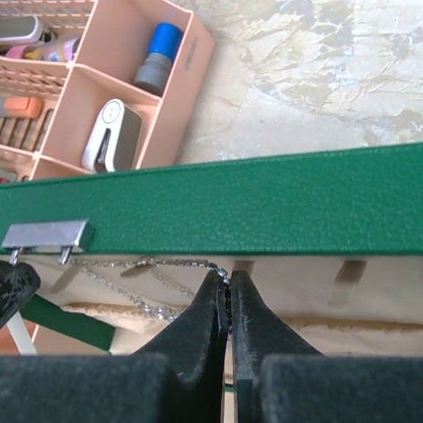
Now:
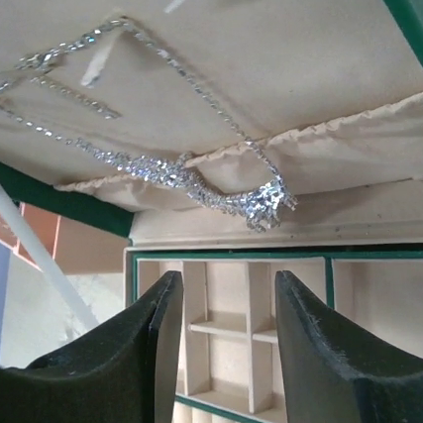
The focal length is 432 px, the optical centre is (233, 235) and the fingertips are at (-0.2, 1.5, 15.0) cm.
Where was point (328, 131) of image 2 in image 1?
[352, 334]
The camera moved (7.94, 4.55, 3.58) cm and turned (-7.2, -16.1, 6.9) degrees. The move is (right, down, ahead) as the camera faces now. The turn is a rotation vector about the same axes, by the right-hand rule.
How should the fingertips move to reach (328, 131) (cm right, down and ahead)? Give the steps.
Same point in image 1: (352, 334)
Lens distortion: small
With the camera's turn undone = (352, 334) rotated by (7.2, 16.1, -6.9) degrees = (503, 263)
Shift in x = 503 - 328 = 175 px
Pixels from centre = 503 - 233 = 270 px
Depth = (focal length × move right - pixels from centre × move ahead) / shift = (432 × 7.94 - 270 × 3.58) / 175 = (3430.08 - 966.6) / 175 = 2463.48 / 175 = 14.1 cm
Right of the camera = (x - centre x) × depth / focal length = (328 - 233) × 14.1 / 432 = 3.1 cm
Down from the camera = (y - centre y) × depth / focal length = (131 - 235) × 14.1 / 432 = -3.4 cm
From the fingertips = (right, down, depth) - fingertips = (3.1, -3.4, 14.1) - (-0.2, 1.5, 15.0) = (3.3, -4.9, -0.9) cm
Would closing now pinch that exact spot? no
